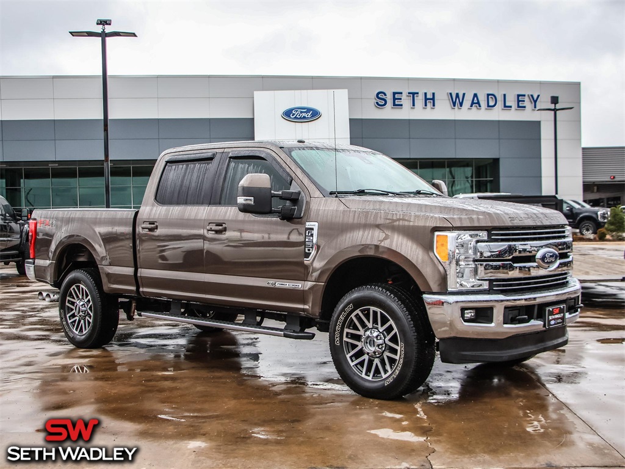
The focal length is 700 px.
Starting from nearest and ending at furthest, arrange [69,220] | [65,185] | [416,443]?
[416,443] < [69,220] < [65,185]

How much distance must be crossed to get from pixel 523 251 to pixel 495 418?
1256 millimetres

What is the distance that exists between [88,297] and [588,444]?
17.8 ft

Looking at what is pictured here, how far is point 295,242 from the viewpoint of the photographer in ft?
19.5

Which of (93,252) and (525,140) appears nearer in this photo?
(93,252)

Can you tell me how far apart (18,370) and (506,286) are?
4563 millimetres

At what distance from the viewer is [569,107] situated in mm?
36688

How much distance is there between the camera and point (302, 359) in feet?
23.1

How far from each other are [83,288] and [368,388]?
3889 millimetres

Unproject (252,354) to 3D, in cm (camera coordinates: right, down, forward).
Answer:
(-62, 126, 731)

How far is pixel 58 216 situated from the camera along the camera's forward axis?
8.10 metres

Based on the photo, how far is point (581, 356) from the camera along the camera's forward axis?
6.95 meters

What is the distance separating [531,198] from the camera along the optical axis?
14.5 metres

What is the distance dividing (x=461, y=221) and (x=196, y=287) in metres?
2.81

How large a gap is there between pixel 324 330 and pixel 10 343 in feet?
13.5

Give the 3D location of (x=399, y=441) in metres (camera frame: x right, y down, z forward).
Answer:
(0.55, 1.31, 4.44)

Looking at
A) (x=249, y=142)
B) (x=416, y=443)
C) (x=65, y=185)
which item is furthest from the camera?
(x=65, y=185)

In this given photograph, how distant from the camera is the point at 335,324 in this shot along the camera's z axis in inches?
222

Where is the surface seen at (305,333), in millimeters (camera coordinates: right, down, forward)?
(-61, 856, 6059)

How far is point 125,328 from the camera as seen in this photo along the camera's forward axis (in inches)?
365

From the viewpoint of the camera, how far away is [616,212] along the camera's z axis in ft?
97.6

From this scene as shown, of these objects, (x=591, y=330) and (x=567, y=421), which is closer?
(x=567, y=421)
